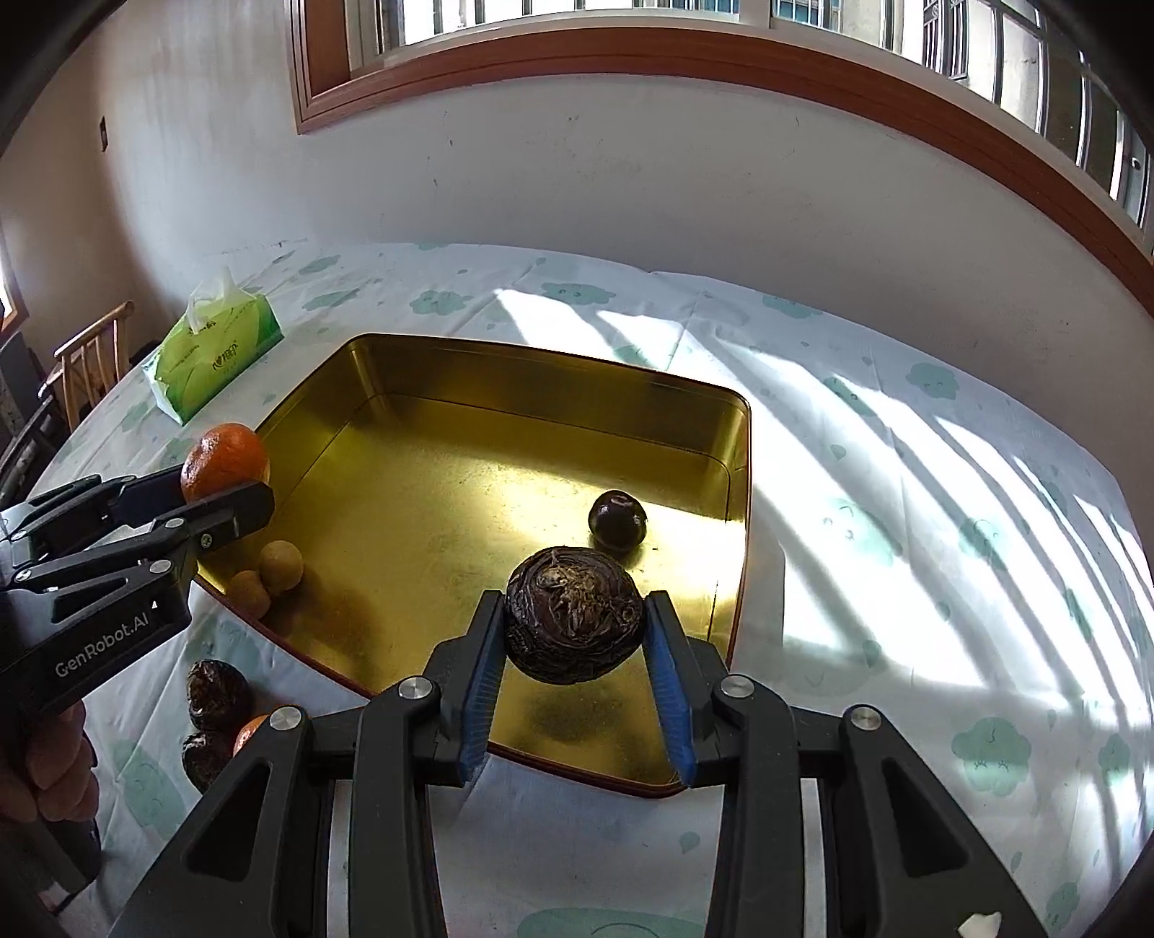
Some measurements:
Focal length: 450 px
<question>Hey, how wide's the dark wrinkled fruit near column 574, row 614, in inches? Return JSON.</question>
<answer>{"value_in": 1.4}</answer>
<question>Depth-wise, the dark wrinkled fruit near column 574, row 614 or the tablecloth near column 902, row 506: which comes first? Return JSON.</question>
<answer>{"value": "dark wrinkled fruit"}</answer>
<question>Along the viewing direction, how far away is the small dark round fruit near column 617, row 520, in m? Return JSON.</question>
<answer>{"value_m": 0.191}</answer>
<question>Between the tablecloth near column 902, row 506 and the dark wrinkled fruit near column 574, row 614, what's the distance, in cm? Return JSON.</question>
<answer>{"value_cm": 23.1}</answer>
